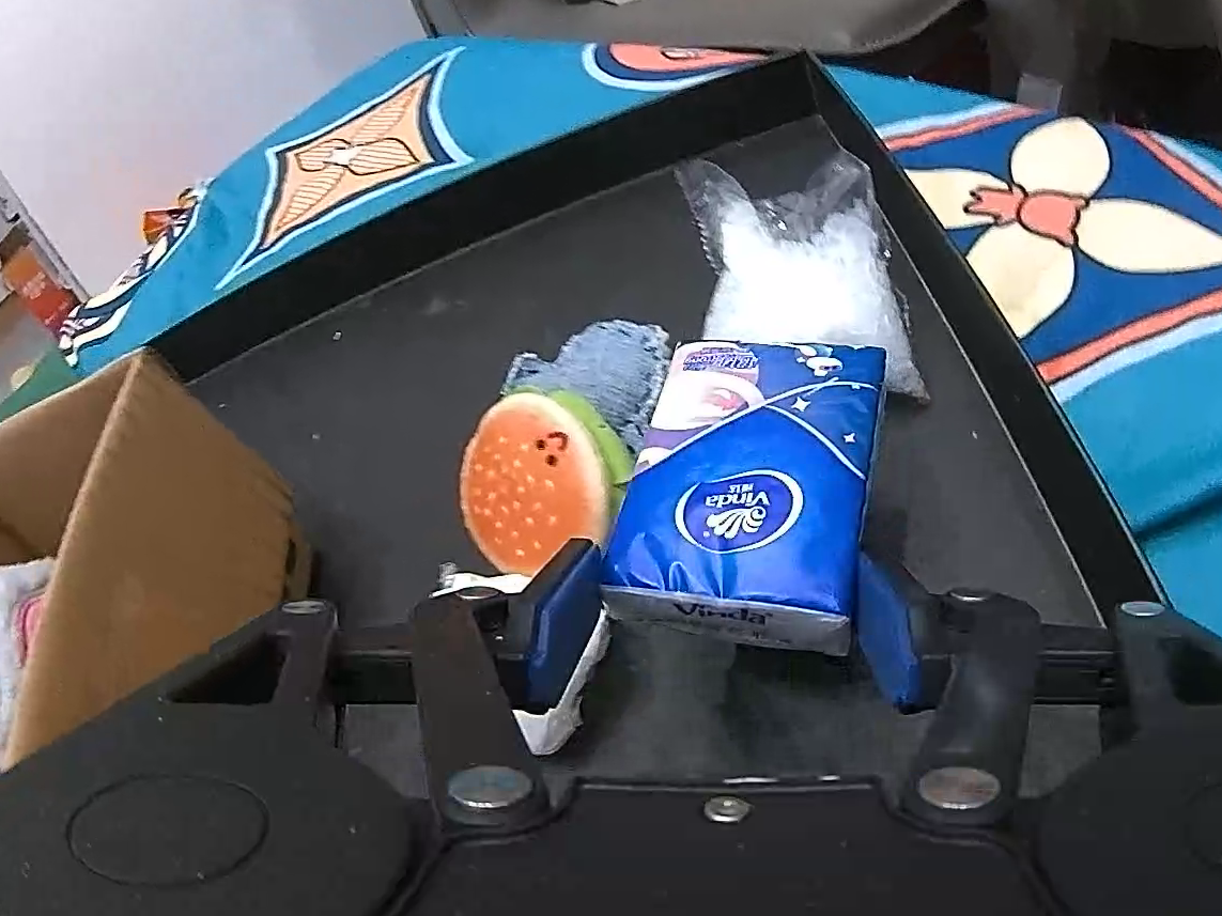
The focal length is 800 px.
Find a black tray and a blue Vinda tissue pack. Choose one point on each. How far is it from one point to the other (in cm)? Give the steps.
Black tray: pixel (361, 361), depth ~ 32.3 cm
Blue Vinda tissue pack: pixel (742, 516), depth ~ 13.5 cm
Offset in the image plane ~ 16.5 cm
Depth offset = 32.3 - 13.5 = 18.8 cm
Distance = sqrt(offset in the image plane**2 + depth offset**2) = sqrt(16.5**2 + 18.8**2) = 25.0 cm
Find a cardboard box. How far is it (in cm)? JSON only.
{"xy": [171, 536], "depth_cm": 17.4}
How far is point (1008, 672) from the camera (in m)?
0.075
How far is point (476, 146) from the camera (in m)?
0.442
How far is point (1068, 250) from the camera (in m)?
0.259
